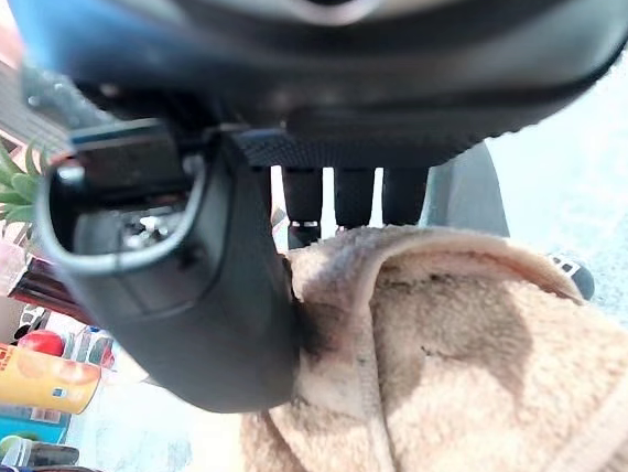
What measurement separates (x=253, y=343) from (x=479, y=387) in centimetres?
4.9

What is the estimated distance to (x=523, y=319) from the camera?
73 millimetres

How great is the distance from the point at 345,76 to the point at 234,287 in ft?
0.125

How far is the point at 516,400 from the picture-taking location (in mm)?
65

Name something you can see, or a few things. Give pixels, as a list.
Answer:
- cloth (448, 371)

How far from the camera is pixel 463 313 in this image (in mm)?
78

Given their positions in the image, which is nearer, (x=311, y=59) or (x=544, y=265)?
(x=311, y=59)

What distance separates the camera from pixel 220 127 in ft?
0.190

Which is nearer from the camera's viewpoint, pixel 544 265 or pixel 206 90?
pixel 206 90

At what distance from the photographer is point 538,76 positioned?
2.00 inches

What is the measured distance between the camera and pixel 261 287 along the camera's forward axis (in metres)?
0.065

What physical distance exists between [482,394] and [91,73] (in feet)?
0.298

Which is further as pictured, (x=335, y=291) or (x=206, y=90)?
(x=335, y=291)

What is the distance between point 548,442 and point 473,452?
0.014 m

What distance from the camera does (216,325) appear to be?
0.060 metres

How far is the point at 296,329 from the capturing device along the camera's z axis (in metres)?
0.085

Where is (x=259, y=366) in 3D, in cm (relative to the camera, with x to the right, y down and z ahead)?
(-1.2, 2.9, 7.3)

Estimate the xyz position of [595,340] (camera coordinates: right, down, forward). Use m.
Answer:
(0.056, 0.021, 0.064)
